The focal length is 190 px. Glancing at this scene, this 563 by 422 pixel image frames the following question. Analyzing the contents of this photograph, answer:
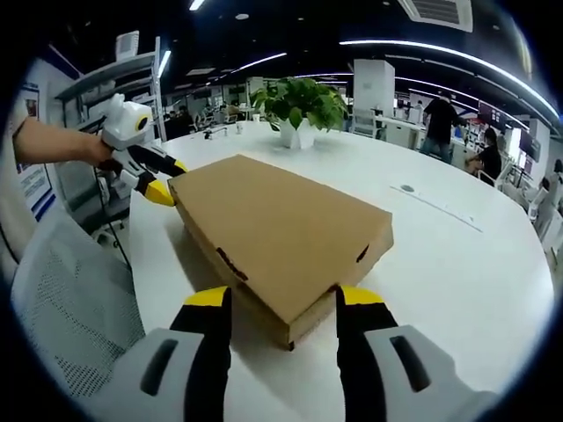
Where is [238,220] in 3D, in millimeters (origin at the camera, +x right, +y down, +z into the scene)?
(-39, 11, 163)

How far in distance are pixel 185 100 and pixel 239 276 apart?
705.8cm

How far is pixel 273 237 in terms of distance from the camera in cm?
14.1

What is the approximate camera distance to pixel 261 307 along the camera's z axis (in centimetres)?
10.0

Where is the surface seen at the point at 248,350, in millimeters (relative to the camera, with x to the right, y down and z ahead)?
(-33, 141, 141)

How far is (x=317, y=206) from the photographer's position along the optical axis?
17.6 cm

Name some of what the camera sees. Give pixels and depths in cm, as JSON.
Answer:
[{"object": "box", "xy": [281, 233], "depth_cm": 14.5}]

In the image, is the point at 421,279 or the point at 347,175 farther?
the point at 347,175

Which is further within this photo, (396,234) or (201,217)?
(396,234)

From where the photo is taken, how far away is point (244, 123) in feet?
5.055

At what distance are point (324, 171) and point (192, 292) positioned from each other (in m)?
0.442

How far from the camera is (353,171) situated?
50.6 centimetres

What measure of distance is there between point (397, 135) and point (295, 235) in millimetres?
3197

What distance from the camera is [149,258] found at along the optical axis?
0.243 metres

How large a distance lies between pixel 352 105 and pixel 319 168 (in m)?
5.580

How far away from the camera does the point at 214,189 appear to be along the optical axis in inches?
8.52

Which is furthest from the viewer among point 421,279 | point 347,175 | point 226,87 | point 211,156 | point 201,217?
point 226,87

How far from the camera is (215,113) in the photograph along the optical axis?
5326mm
